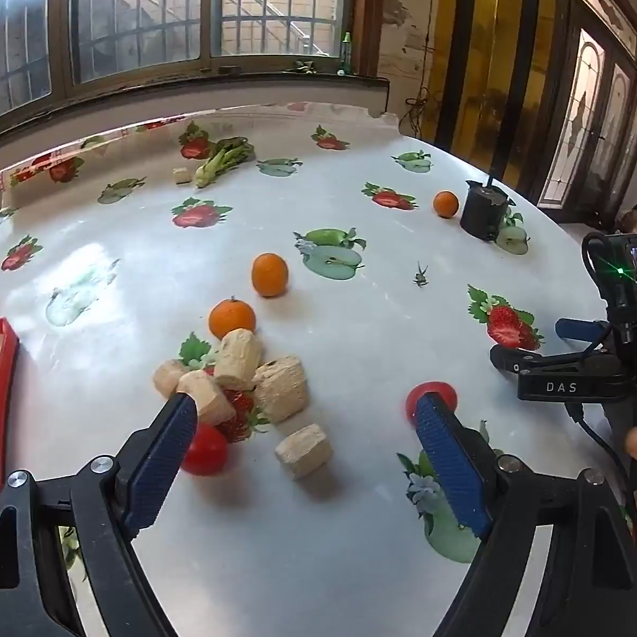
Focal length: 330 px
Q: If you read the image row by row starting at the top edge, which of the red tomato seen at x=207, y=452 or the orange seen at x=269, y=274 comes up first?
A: the orange
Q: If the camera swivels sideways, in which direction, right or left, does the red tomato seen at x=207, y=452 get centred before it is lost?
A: left
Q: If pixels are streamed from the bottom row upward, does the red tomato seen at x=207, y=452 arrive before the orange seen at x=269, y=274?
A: yes
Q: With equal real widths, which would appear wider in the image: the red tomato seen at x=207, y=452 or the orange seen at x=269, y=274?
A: the red tomato
